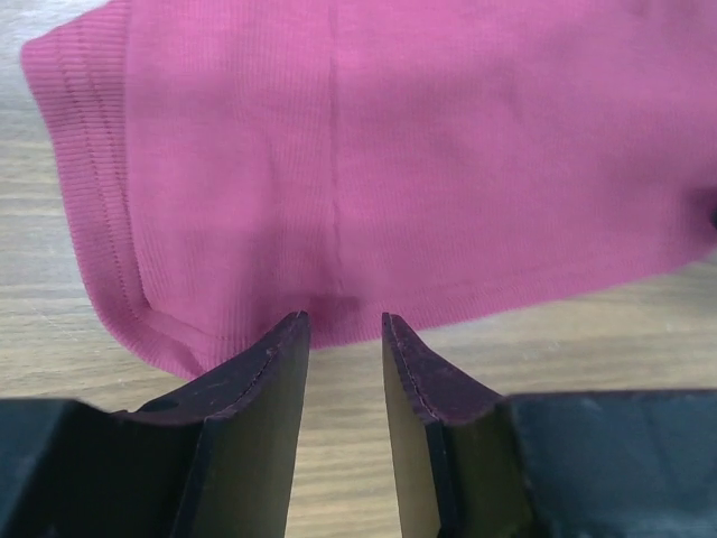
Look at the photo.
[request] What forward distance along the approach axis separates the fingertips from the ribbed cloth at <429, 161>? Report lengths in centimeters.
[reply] Approx. 5.0 centimeters.
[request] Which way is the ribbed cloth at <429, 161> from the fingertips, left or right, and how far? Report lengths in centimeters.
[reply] About 3.1 centimeters right.
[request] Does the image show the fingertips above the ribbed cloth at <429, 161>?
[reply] No.
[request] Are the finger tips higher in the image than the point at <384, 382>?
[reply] Yes.
